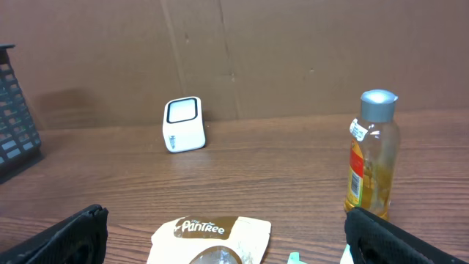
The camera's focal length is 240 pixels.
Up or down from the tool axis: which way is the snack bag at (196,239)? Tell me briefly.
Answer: It's down.
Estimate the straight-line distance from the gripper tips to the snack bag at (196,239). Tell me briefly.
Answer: About 20.1 cm straight-line.
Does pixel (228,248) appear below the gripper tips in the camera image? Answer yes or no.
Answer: Yes.
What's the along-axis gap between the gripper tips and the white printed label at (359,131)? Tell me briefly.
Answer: 15.6 cm.
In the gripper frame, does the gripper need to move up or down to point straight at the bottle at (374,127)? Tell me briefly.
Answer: The gripper should go down.
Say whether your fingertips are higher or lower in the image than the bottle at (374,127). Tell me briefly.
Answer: In the image, the fingertips appear lower than the bottle at (374,127).
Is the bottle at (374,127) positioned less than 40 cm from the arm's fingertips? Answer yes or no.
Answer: yes
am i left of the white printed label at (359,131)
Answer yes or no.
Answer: yes
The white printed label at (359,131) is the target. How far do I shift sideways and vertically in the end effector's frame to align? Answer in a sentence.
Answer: It's 13.3 cm to the right and 3.3 cm down in the gripper's frame.
